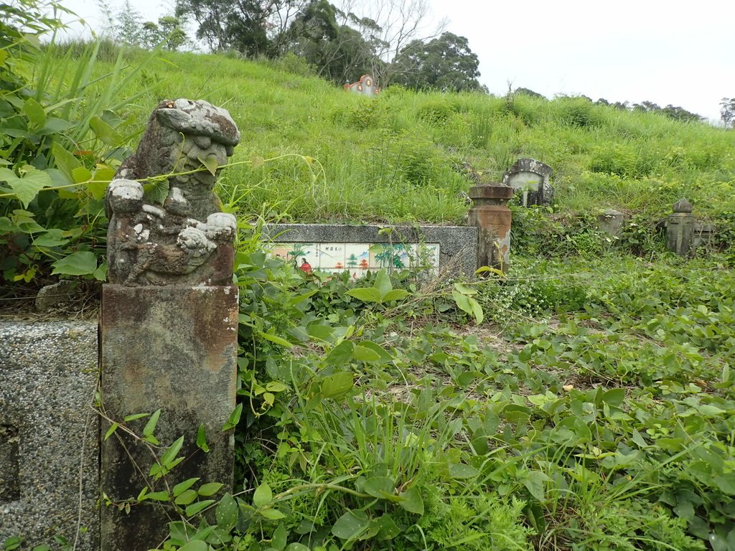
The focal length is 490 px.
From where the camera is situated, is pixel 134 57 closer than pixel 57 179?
No

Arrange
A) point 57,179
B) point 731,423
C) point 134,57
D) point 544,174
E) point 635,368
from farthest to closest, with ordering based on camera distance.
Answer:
1. point 134,57
2. point 544,174
3. point 635,368
4. point 731,423
5. point 57,179

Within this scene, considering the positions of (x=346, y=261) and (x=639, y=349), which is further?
(x=346, y=261)

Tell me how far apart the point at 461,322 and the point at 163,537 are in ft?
8.61

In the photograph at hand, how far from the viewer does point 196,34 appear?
2181 cm

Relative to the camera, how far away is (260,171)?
4.70m

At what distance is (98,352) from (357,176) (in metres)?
3.89

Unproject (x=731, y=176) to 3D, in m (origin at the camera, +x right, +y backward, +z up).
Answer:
(5.19, -6.98, 1.41)

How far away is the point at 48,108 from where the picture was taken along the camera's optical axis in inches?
63.2

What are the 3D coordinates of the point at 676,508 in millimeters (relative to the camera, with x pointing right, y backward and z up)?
(886, -1402, -668)

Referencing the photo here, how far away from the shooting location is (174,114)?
1333mm

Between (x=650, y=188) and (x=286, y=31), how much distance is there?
19468 mm

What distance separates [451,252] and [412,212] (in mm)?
539

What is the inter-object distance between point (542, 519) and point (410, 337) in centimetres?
164

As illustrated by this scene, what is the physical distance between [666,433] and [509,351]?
52.2 inches

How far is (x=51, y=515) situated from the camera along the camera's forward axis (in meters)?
1.36

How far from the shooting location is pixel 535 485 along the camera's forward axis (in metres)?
1.41

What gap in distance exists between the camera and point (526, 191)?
6.00 m

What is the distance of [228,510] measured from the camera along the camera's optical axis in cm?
134

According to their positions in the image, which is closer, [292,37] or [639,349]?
[639,349]

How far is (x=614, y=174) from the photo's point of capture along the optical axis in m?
6.77

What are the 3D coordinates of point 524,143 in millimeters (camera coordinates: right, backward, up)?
(2461, -7672, 2067)

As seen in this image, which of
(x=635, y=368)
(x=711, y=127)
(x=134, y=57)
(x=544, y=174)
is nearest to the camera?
(x=635, y=368)
